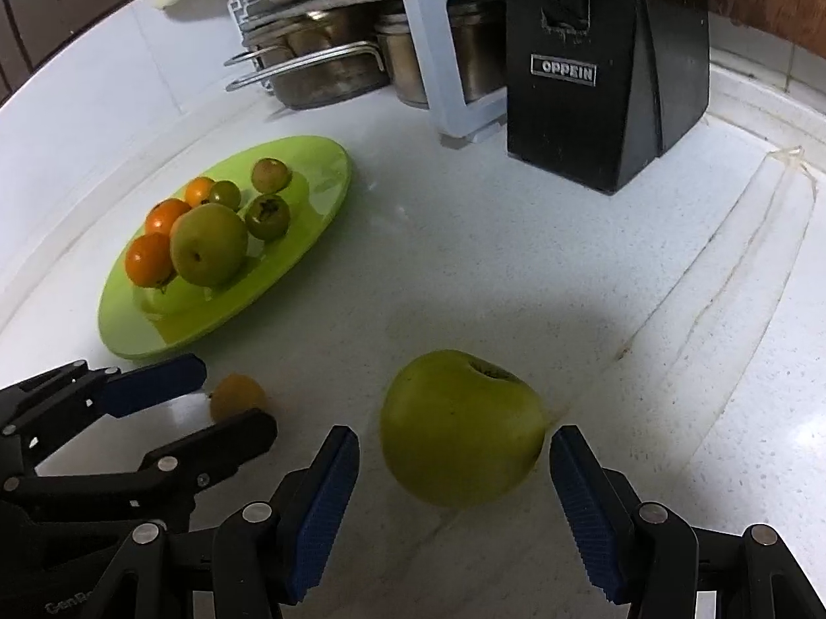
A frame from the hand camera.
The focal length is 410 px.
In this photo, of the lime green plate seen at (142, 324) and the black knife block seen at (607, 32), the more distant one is the lime green plate.
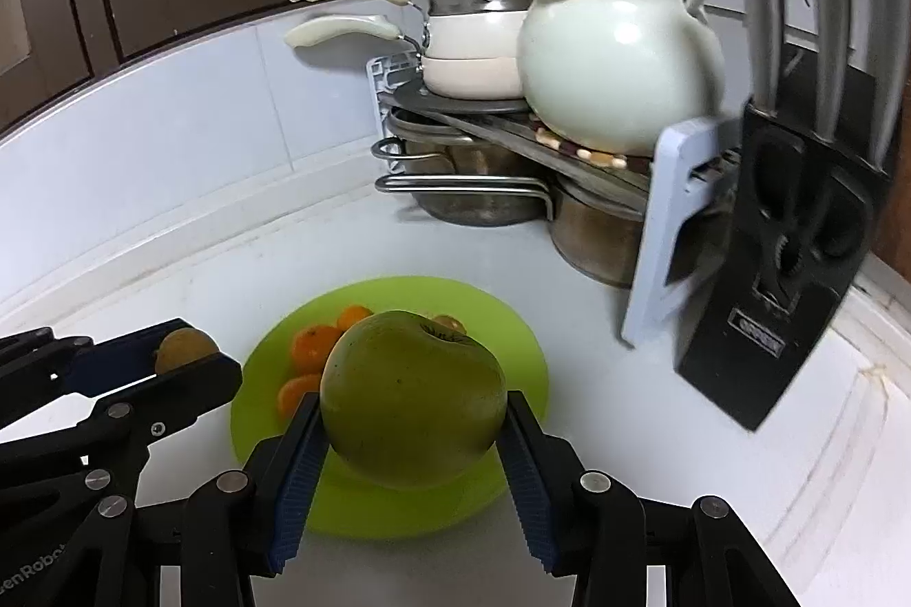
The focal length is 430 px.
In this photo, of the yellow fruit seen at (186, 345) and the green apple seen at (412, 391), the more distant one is the yellow fruit.
